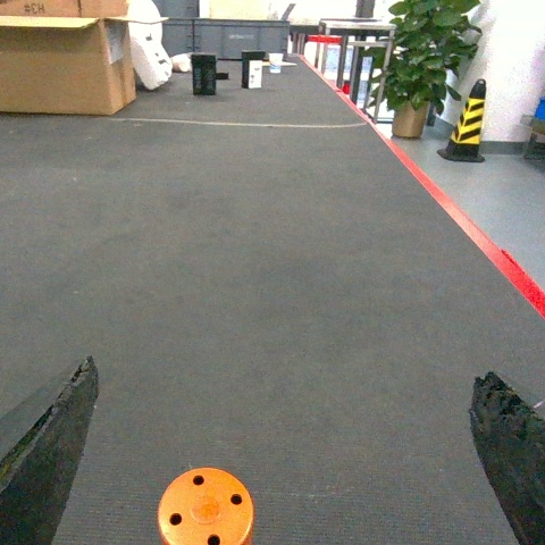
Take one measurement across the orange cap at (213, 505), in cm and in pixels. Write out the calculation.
Physical size ≈ 4.7 cm
Endpoints: (158, 505), (253, 505)
Size in pixels = 253 − 158 = 95 px
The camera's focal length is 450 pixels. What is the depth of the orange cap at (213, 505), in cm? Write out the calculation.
Depth = focal length × physical size / size in pixels = 450 × 4.7 / 95 = 22.3 cm
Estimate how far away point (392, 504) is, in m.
0.30
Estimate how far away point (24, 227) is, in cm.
67.5
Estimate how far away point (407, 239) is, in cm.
67.3
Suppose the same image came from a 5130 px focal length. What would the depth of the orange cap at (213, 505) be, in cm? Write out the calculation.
Depth = focal length × physical size / size in pixels = 5130 × 4.7 / 95 = 253.8 cm
